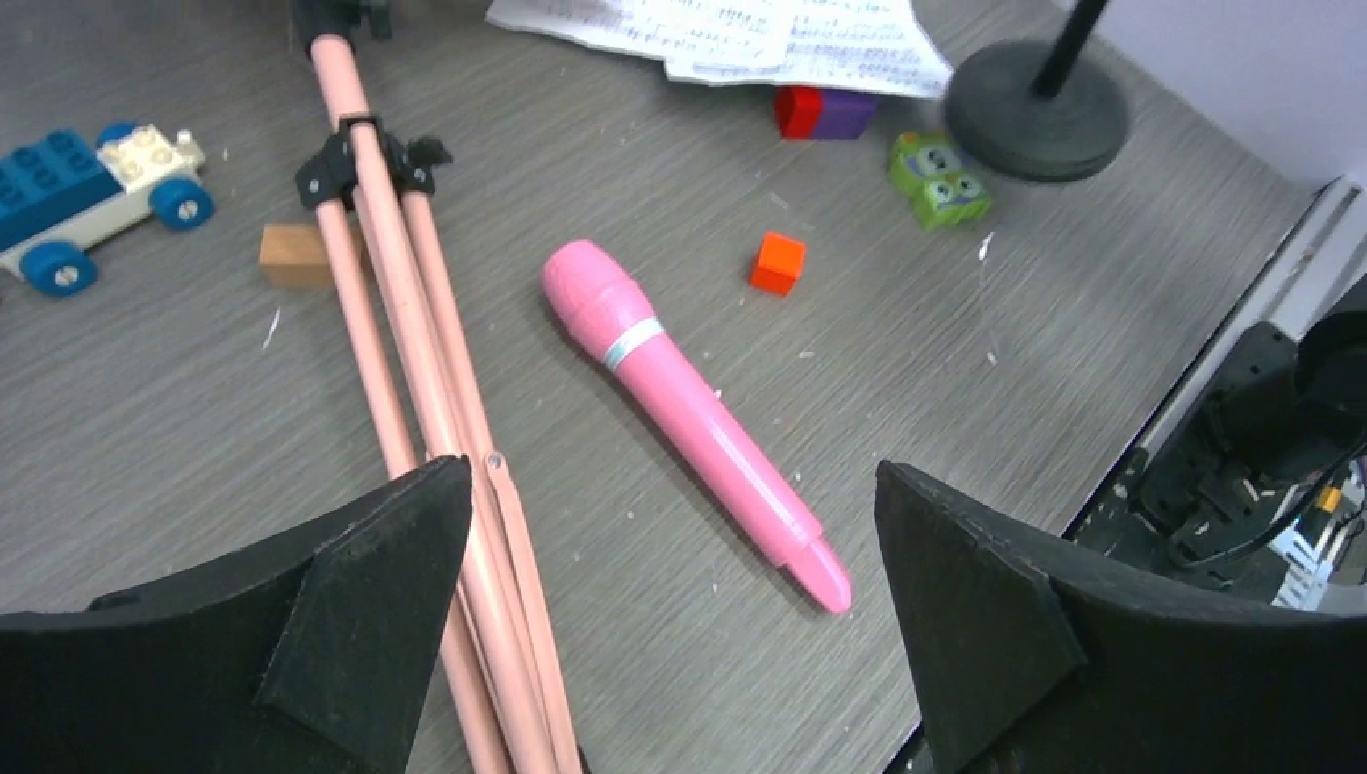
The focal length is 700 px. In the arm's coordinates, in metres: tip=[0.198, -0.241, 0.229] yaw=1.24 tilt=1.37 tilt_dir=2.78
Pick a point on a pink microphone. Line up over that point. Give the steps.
Pink microphone: at (600, 302)
Going straight down, the gripper lands at: (602, 635)
Gap right in the image ≈ -0.013 m
Gap up in the image ≈ 0.156 m
Image right, in the arm's axes = (cos(yaw), sin(yaw)) = (cos(1.24), sin(1.24)) = (0.325, 0.946)
Image up, in the arm's axes = (-sin(yaw), cos(yaw)) = (-0.946, 0.325)
Move = gap right × image right + gap up × image up = -0.013 × (0.325, 0.946) + 0.156 × (-0.946, 0.325) = (-0.152, 0.038) m
Target = tip + move = (0.198, -0.241) + (-0.152, 0.038) = (0.046, -0.203) m
Distance to move = √((-0.152)² + 0.038²) = 0.157 m
Already lined up (within 0.02 m)? 0.157 ≥ 0.02, so no
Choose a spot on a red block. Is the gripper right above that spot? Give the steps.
Red block: at (800, 97)
Going straight down, the gripper lands at: (602, 635)
Gap right in the image ≈ 0.108 m
Gap up in the image ≈ 0.337 m
Image right, in the arm's axes = (cos(yaw), sin(yaw)) = (cos(1.24), sin(1.24)) = (0.325, 0.946)
Image up, in the arm's axes = (-sin(yaw), cos(yaw)) = (-0.946, 0.325)
Move = gap right × image right + gap up × image up = 0.108 × (0.325, 0.946) + 0.337 × (-0.946, 0.325) = (-0.284, 0.212) m
Target = tip + move = (0.198, -0.241) + (-0.284, 0.212) = (-0.086, -0.029) m
Distance to move = √((-0.284)² + 0.212²) = 0.354 m
Lined up (within 0.02 m)? 0.354 ≥ 0.02, so no
